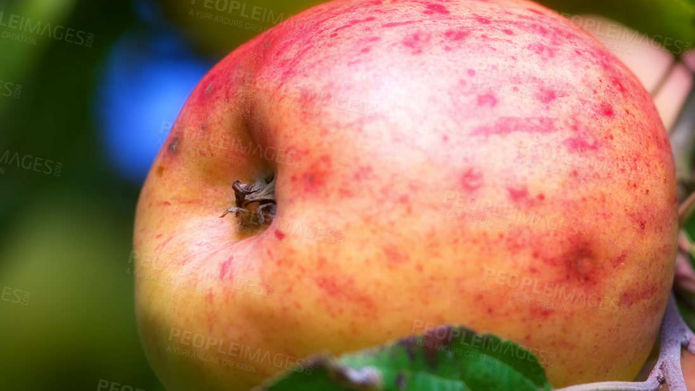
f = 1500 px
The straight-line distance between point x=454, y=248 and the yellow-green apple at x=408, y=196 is 0.9 cm.
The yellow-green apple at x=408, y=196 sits 18.8 cm from the camera.
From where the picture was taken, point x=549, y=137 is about 19.5 cm away.
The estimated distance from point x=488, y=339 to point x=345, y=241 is 2.2 cm.
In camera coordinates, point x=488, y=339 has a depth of 18.7 cm.
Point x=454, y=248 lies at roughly 18.8 cm from the camera.
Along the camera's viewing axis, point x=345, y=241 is 18.9 cm out.
